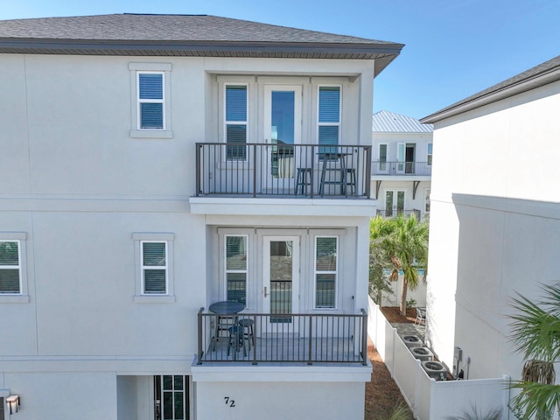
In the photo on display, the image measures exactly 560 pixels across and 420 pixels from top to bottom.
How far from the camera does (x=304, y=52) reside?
22.9 ft

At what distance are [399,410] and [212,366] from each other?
13.8ft

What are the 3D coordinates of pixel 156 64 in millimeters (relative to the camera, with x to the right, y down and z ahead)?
(-2574, -3029, 7117)

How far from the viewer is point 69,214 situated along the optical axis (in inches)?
286

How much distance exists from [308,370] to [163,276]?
3.65 m

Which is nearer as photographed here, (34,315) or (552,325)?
(552,325)

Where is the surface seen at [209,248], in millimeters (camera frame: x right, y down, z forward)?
(-1644, 888, 7988)

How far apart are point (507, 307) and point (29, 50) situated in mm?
11895

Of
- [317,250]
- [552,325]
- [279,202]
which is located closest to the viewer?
[552,325]

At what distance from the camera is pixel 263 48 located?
6875 mm

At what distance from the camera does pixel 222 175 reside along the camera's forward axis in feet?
26.3

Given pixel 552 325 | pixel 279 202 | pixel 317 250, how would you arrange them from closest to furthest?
pixel 552 325
pixel 279 202
pixel 317 250

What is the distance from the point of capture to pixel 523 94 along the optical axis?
791 centimetres

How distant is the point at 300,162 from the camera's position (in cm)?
790

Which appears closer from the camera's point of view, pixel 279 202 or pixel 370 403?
pixel 279 202

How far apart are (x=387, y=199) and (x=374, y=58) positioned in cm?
1754

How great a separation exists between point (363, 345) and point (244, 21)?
8.88 metres

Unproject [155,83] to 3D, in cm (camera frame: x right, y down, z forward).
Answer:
(-263, -267, 722)

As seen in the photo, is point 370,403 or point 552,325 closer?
point 552,325

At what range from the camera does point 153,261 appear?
24.4 feet

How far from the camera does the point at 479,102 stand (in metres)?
9.33

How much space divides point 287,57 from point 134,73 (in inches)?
127

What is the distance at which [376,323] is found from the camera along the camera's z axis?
12.2 m
